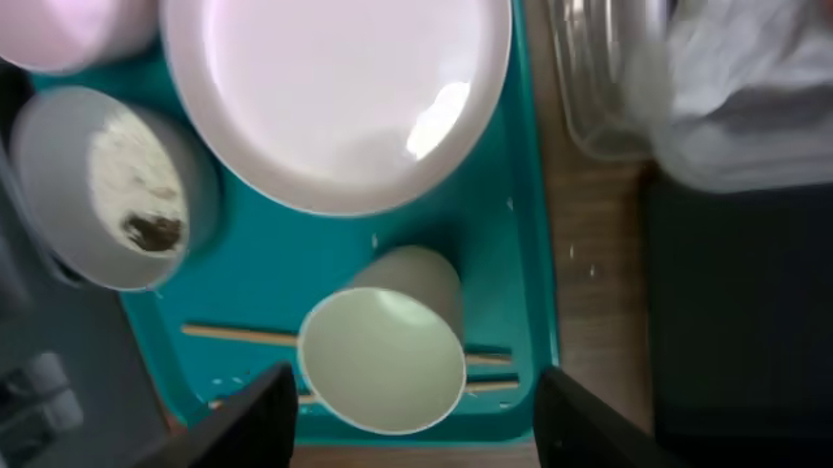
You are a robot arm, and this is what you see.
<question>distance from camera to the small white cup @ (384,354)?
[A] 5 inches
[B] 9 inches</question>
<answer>B</answer>
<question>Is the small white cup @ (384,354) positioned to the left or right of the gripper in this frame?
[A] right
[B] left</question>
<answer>B</answer>
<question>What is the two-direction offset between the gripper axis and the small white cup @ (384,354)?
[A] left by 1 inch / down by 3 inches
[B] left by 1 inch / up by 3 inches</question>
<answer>A</answer>
